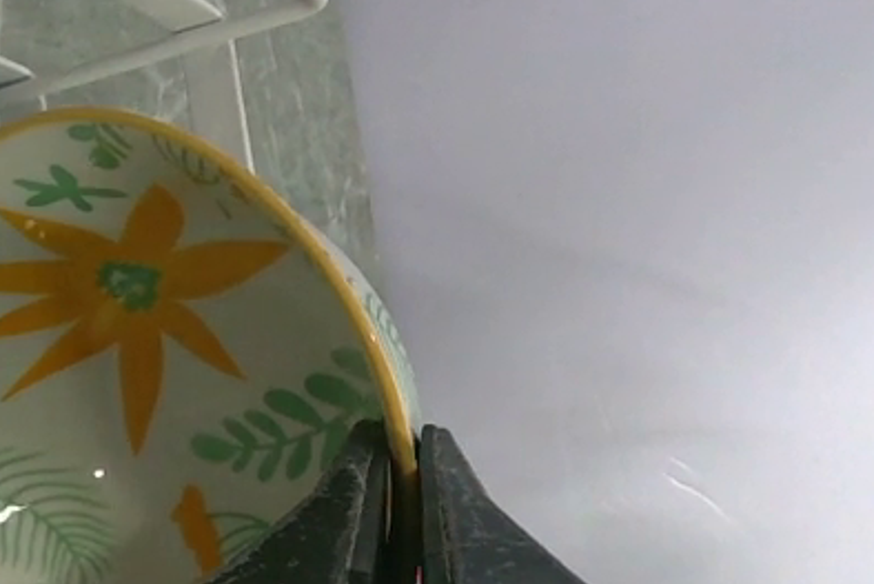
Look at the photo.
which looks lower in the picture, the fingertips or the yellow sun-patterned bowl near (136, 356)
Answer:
the fingertips
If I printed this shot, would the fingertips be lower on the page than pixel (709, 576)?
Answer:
no
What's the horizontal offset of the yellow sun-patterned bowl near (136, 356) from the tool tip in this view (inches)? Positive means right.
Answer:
-2.2
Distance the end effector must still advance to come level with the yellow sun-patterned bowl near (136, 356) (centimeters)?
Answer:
2.8
